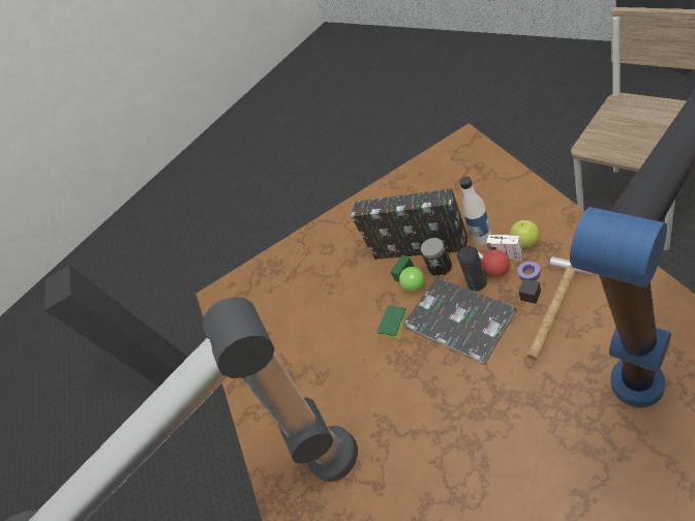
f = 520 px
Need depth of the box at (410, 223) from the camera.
Approx. 142 cm.
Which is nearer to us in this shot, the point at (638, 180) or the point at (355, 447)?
The point at (638, 180).
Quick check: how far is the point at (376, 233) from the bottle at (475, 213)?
Approx. 29 cm.
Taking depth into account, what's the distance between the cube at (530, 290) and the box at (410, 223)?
Approx. 37 cm.
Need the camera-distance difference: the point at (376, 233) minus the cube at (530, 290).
Approx. 22 cm.
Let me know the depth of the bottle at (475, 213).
Approx. 136 cm.
